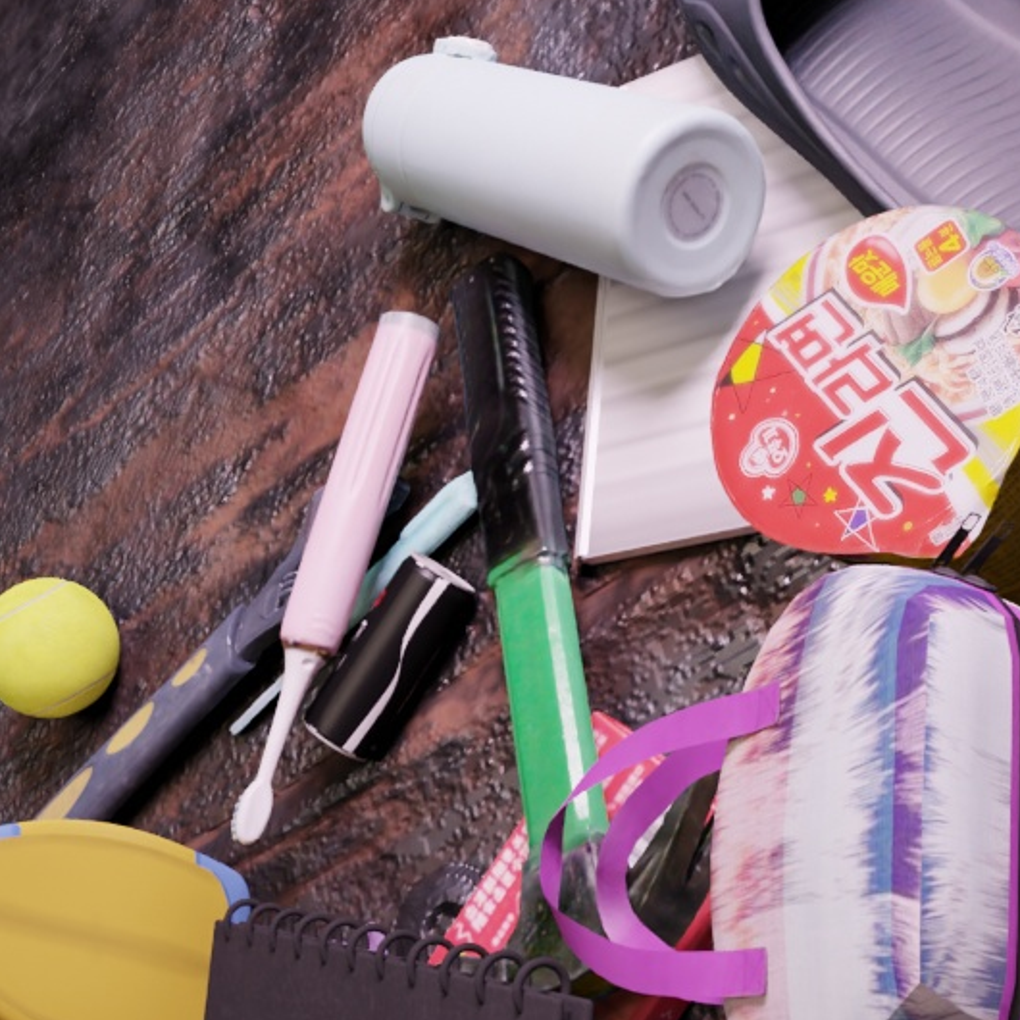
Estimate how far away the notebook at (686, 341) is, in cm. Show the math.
Opposite edges: (698, 56), (628, 556)
True size parallel to the image plane ≈ 18.5 cm
Apparent size = √((698 − 628)² + (556 − 56)²) = 505 px
Focal length ≈ 1770 px
Distance = focal length × true size / apparent size = 1770 × 18.5 / 505 = 64.8 cm
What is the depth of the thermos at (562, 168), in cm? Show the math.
Opposite edges: (363, 107), (757, 224)
True size parallel to the image plane ≈ 16.0 cm
Apparent size = √((757 − 363)² + (224 − 107)²) = 411 px
Distance = focal length × true size / apparent size = 1770 × 16.0 / 411 = 68.9 cm
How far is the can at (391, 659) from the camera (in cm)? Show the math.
Opposite edges: (451, 569), (332, 750)
True size parallel to the image plane ≈ 8.5 cm
Apparent size = √((451 − 332)² + (750 − 569)²) = 217 px
Distance = focal length × true size / apparent size = 1770 × 8.5 / 217 = 69.3 cm
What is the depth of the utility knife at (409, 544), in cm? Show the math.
Opposite edges: (474, 484), (229, 730)
True size parallel to the image plane ≈ 14.4 cm
Apparent size = √((474 − 229)² + (730 − 484)²) = 347 px
Distance = focal length × true size / apparent size = 1770 × 14.4 / 347 = 73.5 cm
